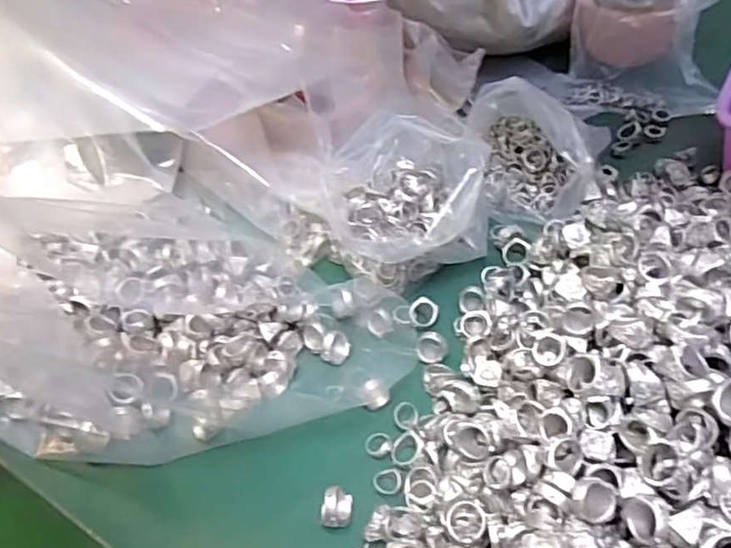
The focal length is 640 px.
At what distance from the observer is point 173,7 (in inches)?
29.96

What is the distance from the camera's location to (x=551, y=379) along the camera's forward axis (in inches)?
17.56

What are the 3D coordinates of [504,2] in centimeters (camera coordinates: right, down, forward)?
(18.4, -35.6, 85.1)

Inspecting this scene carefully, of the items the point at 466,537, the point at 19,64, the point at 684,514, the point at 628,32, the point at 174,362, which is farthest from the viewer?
the point at 628,32

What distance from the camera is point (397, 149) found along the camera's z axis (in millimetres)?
603

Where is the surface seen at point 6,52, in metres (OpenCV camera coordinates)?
(-0.372, -0.229, 0.699)

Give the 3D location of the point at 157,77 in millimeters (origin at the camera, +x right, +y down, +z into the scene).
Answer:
(-210, -198, 672)

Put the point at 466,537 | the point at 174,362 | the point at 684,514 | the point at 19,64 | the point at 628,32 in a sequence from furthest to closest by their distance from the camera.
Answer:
the point at 628,32, the point at 19,64, the point at 174,362, the point at 466,537, the point at 684,514

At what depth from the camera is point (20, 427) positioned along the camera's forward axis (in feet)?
1.73

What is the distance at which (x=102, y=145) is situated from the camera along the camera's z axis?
74.9cm

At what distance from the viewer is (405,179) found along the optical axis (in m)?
0.59

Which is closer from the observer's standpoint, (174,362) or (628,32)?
(174,362)

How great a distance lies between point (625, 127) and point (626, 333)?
0.43 meters

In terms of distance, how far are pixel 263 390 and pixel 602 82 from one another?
597mm

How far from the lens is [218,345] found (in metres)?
0.55

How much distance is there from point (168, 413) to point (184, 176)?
1.020ft

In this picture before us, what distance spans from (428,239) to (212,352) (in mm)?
209

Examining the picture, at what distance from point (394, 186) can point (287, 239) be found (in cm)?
12.6

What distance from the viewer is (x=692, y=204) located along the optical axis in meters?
0.60

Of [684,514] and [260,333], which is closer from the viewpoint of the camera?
[684,514]

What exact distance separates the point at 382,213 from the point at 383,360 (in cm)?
13.2

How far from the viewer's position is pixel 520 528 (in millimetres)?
361
